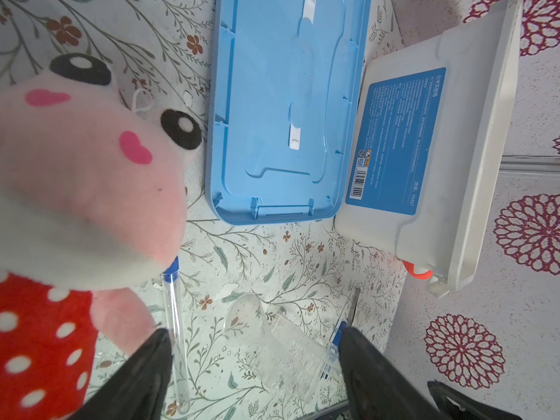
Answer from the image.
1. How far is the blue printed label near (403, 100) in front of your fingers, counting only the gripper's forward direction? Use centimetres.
29.8 centimetres
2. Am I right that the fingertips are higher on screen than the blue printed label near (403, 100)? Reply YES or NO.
NO
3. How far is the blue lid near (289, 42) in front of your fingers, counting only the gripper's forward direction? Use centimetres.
25.3 centimetres
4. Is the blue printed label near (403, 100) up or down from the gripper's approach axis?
up
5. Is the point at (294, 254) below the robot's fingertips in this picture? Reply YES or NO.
NO
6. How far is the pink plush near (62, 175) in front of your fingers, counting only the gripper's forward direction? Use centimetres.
2.9 centimetres
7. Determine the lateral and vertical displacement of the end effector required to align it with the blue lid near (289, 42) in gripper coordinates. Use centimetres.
right 3.9 centimetres, up 12.1 centimetres
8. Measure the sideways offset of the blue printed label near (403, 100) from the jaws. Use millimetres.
right 209 millimetres
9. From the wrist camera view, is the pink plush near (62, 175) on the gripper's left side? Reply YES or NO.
YES
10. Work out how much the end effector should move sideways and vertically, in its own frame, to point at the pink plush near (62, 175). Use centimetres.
left 7.6 centimetres, up 5.5 centimetres
